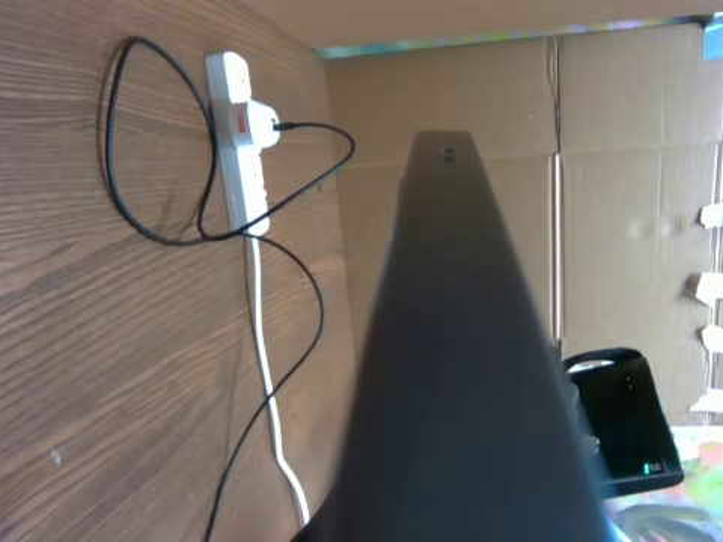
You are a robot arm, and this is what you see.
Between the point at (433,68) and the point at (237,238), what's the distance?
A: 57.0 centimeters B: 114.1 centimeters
A
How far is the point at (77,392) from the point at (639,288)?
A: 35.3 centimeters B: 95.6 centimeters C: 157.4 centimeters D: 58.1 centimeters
B
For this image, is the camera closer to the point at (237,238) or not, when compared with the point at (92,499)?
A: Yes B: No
B
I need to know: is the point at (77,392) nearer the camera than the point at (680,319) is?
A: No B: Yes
B
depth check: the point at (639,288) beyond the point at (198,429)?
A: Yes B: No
A
